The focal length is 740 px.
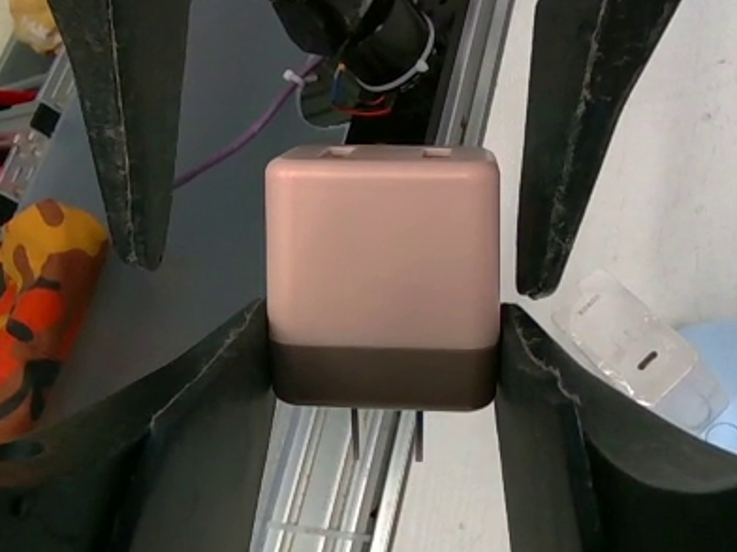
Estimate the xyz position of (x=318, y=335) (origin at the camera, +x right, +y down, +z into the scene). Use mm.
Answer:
(-8, 10, 128)

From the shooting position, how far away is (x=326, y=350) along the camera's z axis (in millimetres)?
129

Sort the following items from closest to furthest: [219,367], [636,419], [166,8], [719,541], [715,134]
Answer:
1. [719,541]
2. [636,419]
3. [219,367]
4. [166,8]
5. [715,134]

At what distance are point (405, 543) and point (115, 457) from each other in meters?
0.327

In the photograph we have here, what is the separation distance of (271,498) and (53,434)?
0.371 metres

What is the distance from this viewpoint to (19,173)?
0.792 meters

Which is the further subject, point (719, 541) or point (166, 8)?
point (166, 8)

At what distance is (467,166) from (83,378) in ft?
1.741

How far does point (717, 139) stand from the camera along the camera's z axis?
0.360 metres

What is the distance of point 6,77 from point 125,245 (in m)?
1.559

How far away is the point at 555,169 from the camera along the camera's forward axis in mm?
127

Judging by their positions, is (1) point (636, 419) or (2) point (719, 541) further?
(1) point (636, 419)

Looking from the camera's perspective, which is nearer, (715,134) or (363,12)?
(715,134)

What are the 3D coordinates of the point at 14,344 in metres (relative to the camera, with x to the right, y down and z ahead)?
(-0.265, 0.051, 0.573)

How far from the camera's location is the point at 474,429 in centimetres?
37.9

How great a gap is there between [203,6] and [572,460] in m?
0.737

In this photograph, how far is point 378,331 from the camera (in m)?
0.127

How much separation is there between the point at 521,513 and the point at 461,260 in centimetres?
4.1

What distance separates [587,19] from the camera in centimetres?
11.6

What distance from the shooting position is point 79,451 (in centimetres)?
7.7

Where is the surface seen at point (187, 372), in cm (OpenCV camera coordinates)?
(-2.5, 1.3, 10.6)

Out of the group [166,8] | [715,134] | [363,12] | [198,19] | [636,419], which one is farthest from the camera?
[198,19]

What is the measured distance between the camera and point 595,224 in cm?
38.3
